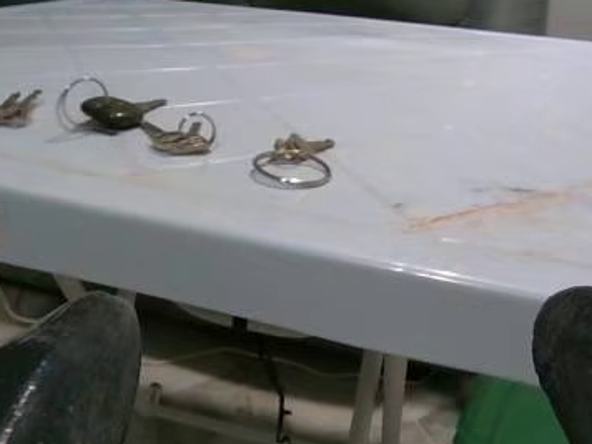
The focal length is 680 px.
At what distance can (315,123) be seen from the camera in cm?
44.5

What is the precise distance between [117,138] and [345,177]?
0.135 m

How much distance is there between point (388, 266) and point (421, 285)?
1.5cm

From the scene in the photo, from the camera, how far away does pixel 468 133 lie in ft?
1.475

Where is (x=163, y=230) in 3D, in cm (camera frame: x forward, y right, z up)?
(28.9, -5.7, -0.4)

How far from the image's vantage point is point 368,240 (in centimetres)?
28.4

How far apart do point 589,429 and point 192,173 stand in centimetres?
28.1

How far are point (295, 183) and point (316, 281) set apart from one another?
8.1 cm

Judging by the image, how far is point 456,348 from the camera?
26.2cm

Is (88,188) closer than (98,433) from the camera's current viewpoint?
No

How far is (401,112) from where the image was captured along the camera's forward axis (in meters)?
0.493

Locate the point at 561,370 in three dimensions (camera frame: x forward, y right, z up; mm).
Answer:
(94, 38, -21)

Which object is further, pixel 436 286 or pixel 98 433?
pixel 436 286

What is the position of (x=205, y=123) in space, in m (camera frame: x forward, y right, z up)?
(0.426, -0.057, 0.061)

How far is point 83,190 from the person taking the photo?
1.035ft

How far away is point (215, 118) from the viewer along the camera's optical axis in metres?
0.436

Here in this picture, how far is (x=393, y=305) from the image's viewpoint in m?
0.265

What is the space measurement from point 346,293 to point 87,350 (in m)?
0.196

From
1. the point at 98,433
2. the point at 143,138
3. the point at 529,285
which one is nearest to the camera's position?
the point at 98,433

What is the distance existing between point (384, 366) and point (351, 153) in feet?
1.300

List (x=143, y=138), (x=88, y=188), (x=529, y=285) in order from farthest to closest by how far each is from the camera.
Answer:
(x=143, y=138) → (x=88, y=188) → (x=529, y=285)

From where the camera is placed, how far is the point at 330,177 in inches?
13.73
